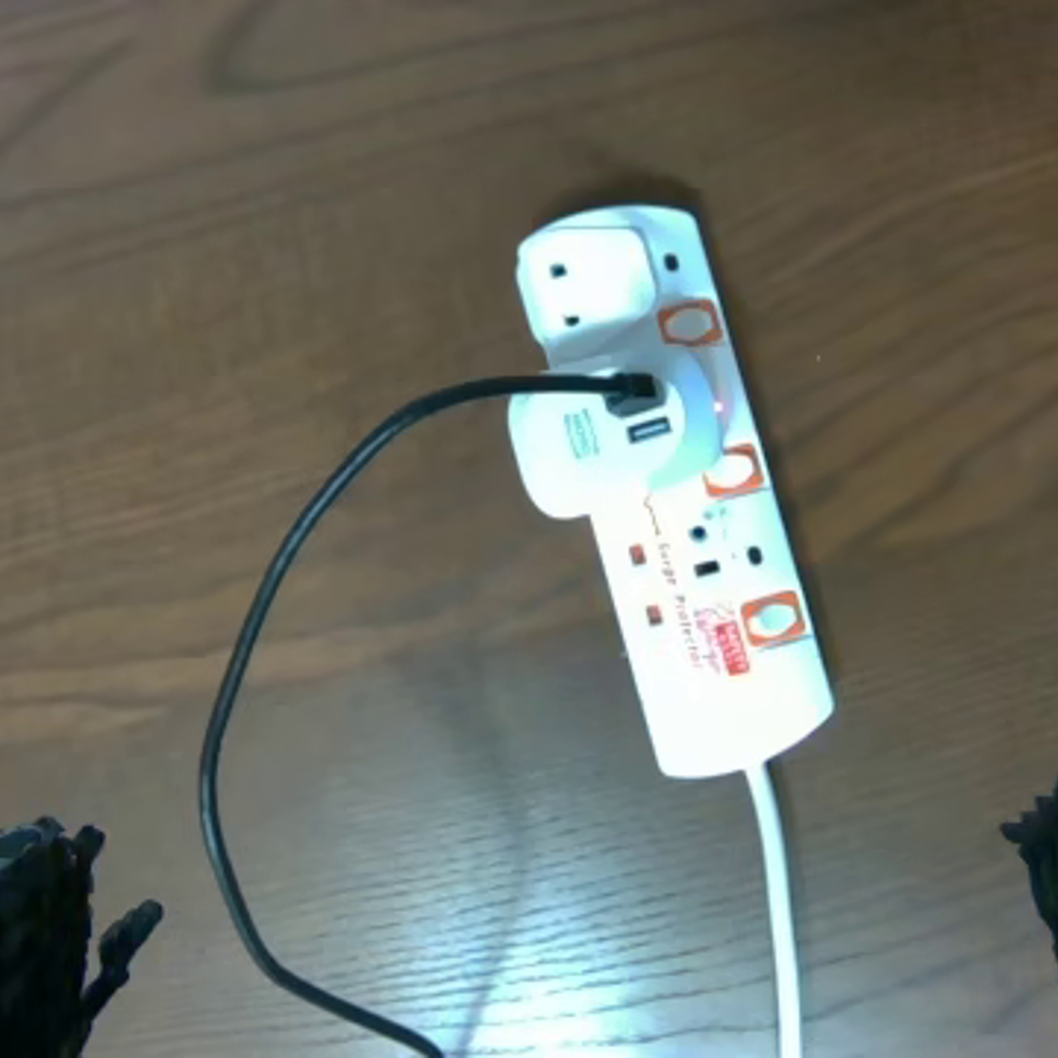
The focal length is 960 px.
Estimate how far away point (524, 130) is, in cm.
37.7
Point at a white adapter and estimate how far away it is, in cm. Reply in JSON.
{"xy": [648, 468], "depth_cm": 30.9}
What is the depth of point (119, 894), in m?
0.407
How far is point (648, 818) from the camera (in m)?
0.366
